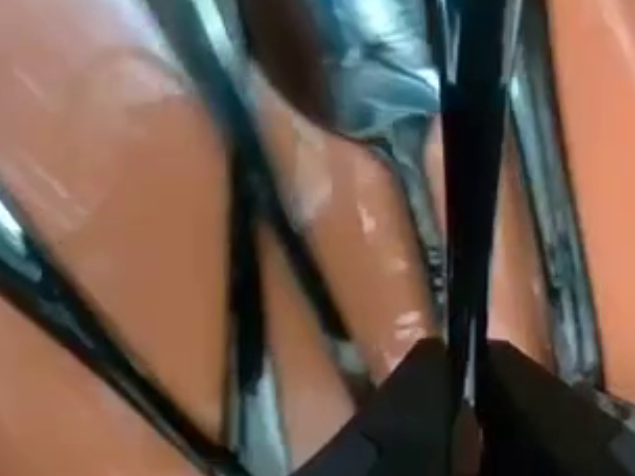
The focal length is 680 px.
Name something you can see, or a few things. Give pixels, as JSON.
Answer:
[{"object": "dark-handled spoon", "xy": [454, 126]}]

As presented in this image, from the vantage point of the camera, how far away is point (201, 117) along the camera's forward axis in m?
0.129

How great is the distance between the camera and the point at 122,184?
0.128 metres

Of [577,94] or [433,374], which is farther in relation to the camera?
[577,94]

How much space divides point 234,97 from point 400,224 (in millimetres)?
40

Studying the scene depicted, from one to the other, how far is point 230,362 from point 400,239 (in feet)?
0.134

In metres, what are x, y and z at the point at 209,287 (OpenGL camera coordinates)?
(-0.020, -0.009, -0.131)

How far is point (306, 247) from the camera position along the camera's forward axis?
13.3 cm

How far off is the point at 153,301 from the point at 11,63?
0.156ft

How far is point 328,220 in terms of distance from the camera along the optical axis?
133 mm

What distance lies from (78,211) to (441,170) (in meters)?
0.068

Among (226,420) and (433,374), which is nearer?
(433,374)

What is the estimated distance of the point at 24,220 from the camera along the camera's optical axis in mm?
125

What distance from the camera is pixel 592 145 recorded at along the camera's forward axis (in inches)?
5.46

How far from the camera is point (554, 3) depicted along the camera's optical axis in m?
0.134

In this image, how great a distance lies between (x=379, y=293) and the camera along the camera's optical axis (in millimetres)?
136

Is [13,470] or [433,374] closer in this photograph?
[433,374]

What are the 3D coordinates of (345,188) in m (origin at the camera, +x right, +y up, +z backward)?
(0.006, 0.010, -0.133)
